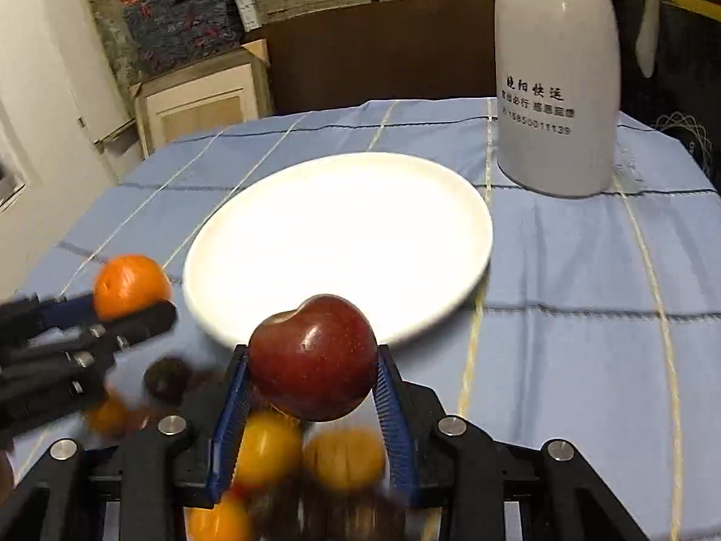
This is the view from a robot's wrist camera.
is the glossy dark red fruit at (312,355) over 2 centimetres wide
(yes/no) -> yes
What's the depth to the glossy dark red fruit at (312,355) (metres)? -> about 0.098 metres
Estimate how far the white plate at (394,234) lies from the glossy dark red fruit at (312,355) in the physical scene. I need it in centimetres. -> about 23.8 centimetres
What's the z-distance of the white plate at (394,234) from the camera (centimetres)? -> about 32.1 centimetres
